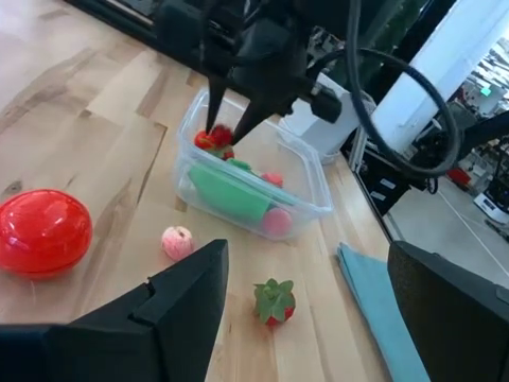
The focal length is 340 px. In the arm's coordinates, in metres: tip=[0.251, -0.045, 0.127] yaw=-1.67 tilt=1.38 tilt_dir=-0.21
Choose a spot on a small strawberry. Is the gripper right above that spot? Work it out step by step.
Small strawberry: pixel (276, 302)
Where the gripper would land: below the image
Gap right in the image ~ 0.067 m
Gap up in the image ~ 0.107 m
Image right, in the arm's axes = (cos(yaw), sin(yaw)) = (cos(-1.67), sin(-1.67)) = (-0.099, -0.995)
Image up, in the arm's axes = (-sin(yaw), cos(yaw)) = (0.995, -0.099)
Move = gap right * image right + gap up * image up = 0.067 * (-0.099, -0.995) + 0.107 * (0.995, -0.099) = (0.100, -0.077) m
Goal = tip + move = (0.251, -0.045) + (0.100, -0.077) = (0.351, -0.122) m
Length of the move = sqrt(0.100**2 + (-0.077)**2) = 0.126 m
Lined up (within 0.02 m)? 0.126 >= 0.02, so no
